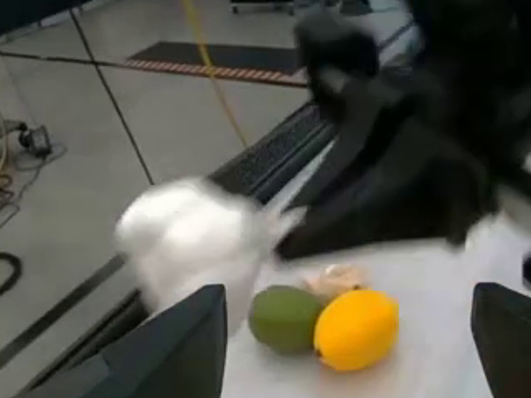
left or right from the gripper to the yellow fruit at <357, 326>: Right
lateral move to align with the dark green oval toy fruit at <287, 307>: 1.9 centimetres left
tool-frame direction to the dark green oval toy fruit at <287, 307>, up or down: Down
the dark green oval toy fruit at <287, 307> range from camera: 39.5 centimetres
